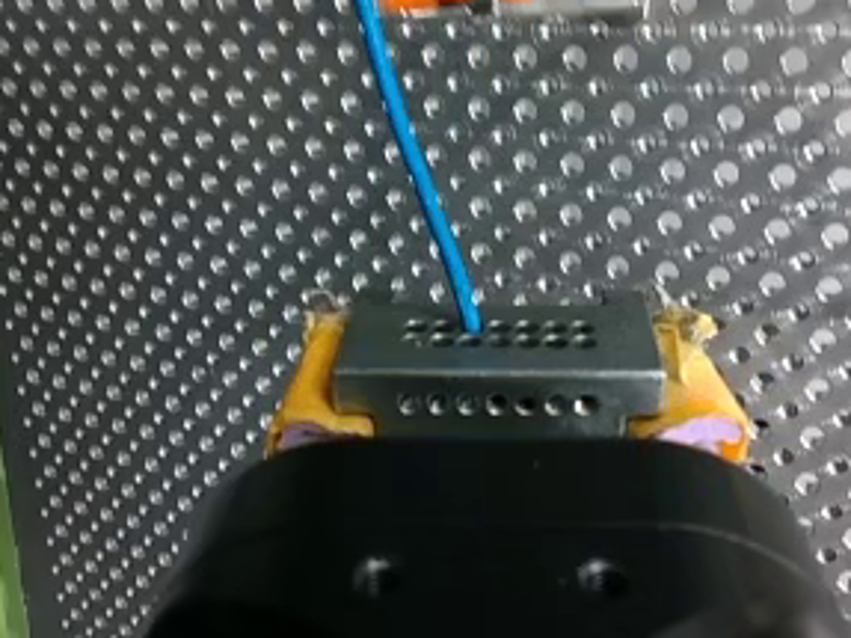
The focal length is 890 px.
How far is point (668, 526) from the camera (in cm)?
7.8
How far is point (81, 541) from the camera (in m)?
0.541
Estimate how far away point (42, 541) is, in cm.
55.4
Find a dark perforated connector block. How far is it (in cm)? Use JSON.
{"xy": [553, 378], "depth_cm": 11.1}
